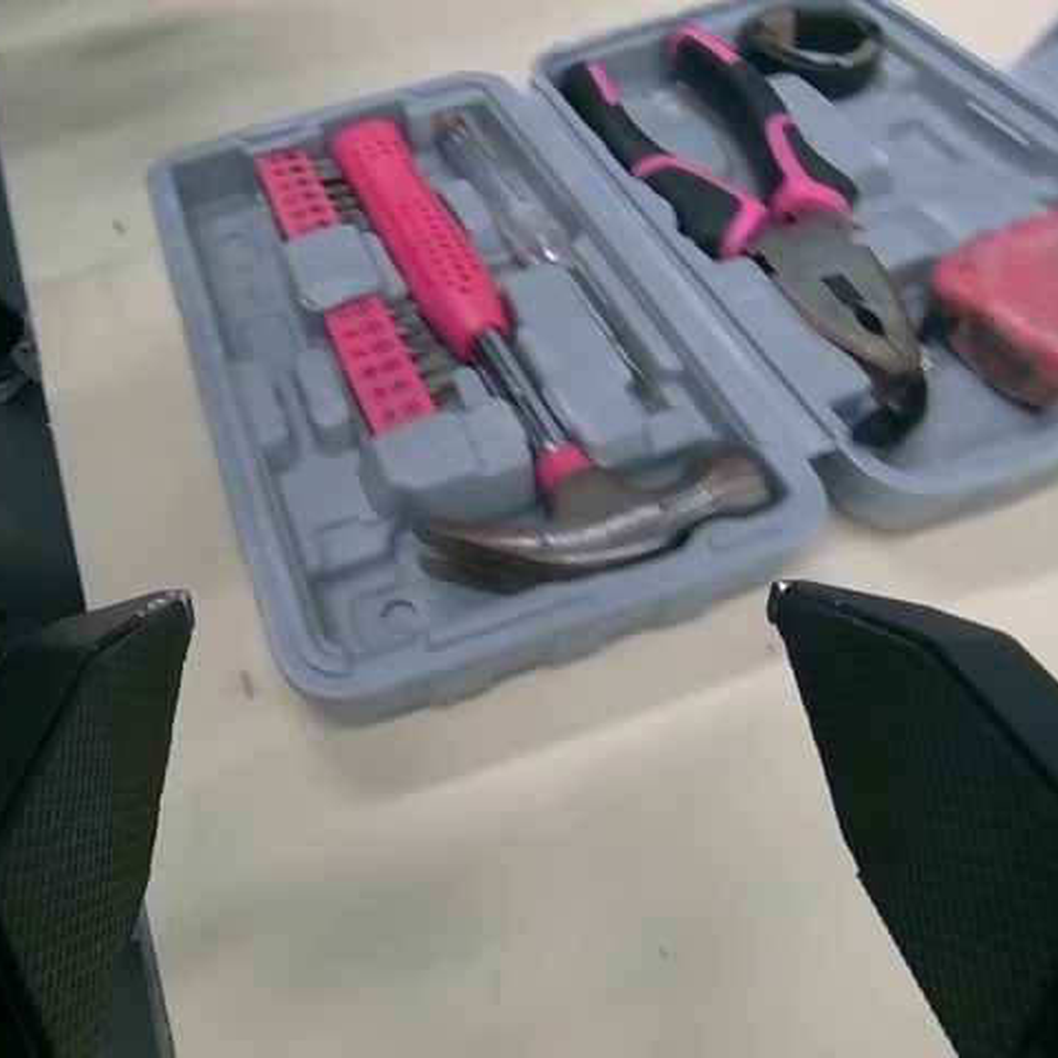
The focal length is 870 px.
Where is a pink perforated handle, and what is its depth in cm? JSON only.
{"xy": [435, 258], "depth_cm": 24.1}
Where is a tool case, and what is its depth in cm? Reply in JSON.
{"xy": [955, 148], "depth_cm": 26.0}
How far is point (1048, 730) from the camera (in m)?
0.064
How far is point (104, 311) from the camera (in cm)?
26.8
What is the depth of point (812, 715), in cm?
9.4
